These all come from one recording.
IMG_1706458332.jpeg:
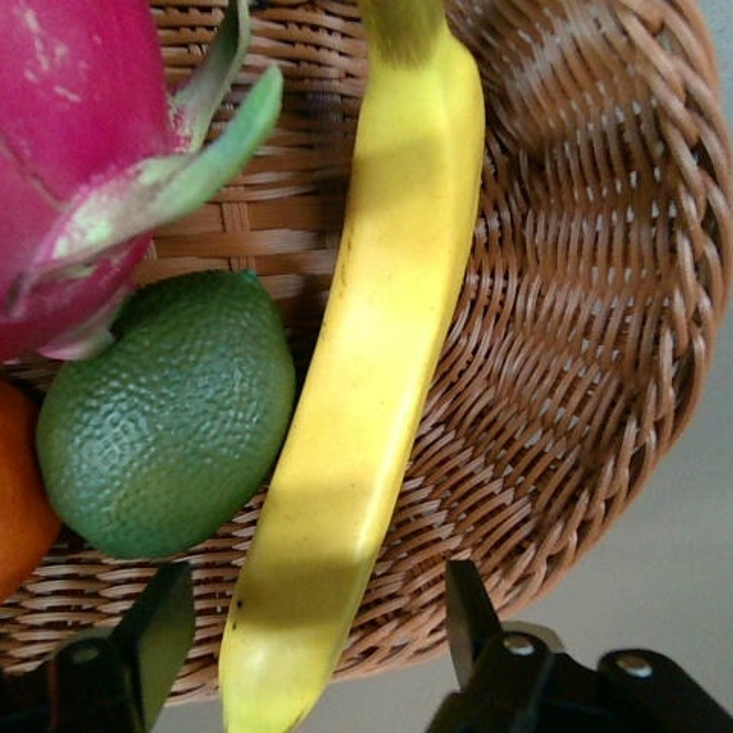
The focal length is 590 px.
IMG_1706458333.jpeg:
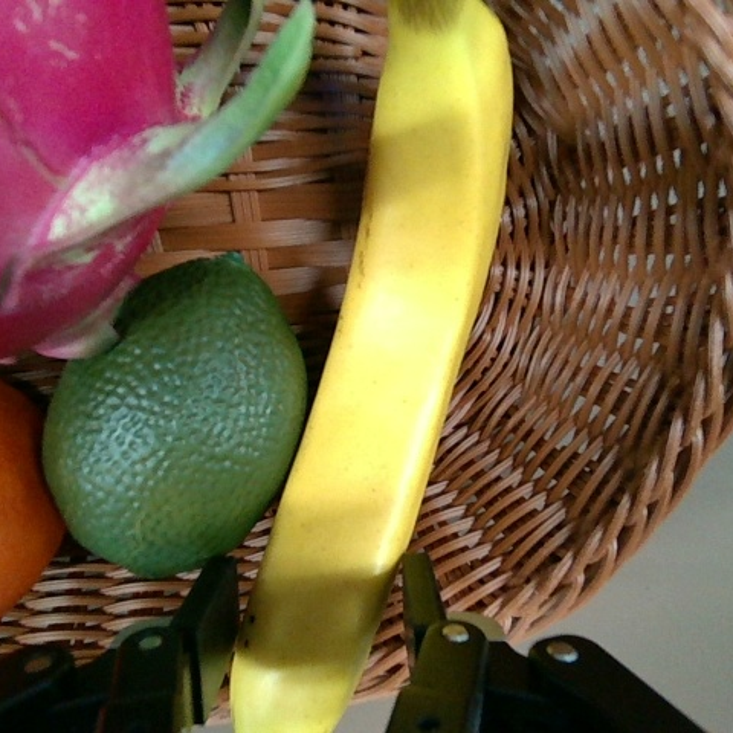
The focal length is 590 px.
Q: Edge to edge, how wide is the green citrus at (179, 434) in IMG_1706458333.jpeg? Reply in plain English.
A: My estimate is 7.5cm.
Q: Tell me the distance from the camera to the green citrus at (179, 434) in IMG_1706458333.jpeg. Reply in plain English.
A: 13.6cm from the camera.
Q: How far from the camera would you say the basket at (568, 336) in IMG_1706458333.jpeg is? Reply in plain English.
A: Close to 18.1cm.
